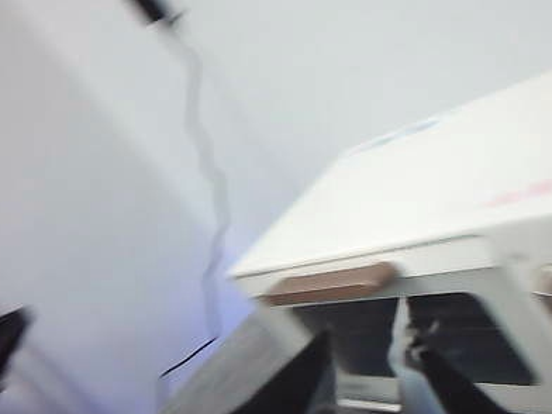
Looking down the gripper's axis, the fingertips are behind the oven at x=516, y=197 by 8 in.
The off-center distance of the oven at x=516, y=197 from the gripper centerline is 3 in right.
